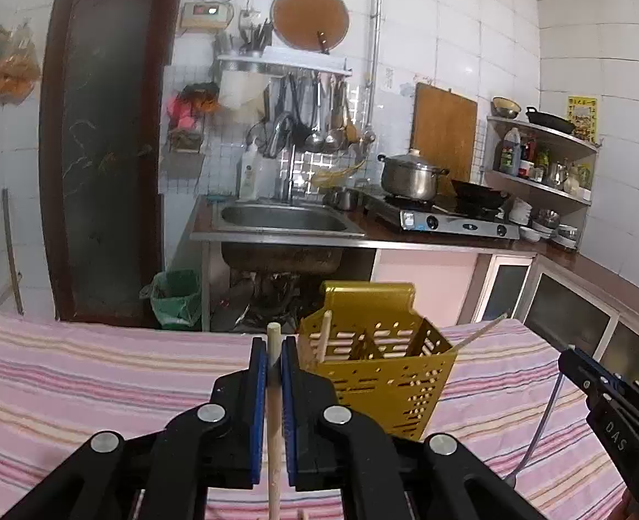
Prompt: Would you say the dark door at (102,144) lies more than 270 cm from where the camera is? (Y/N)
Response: N

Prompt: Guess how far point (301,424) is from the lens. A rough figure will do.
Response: 0.07 m

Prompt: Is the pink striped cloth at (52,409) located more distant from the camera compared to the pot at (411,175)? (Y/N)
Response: N

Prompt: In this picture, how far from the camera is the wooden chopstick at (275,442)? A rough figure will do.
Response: 0.11 m

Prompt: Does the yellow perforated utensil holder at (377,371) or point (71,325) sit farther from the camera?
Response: Point (71,325)

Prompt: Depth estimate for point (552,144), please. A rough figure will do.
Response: 1.64 m

